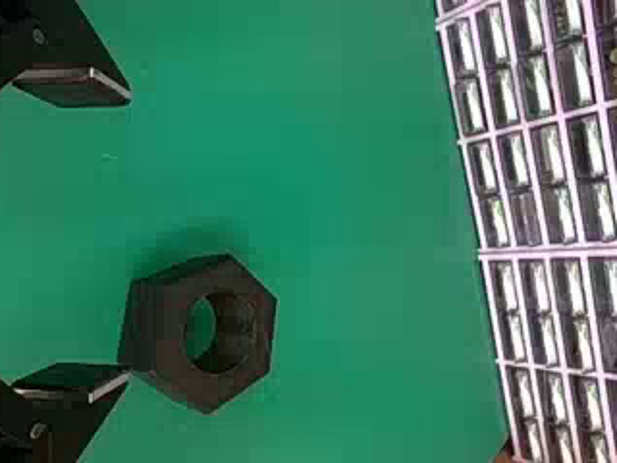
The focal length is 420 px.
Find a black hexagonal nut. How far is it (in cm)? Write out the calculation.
Position in the image: (203, 381)
Edges: (123, 325), (273, 339)
Size in the image = sqrt((273 - 123)^2 + (339 - 325)^2) = 151 px
Physical size: about 9.5 cm
Depth = focal length * physical size / size in the image = 420 * 9.5 / 151 = 26.4 cm
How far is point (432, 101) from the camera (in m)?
0.558
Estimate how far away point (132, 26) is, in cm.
28.4
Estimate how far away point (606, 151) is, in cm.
47.3
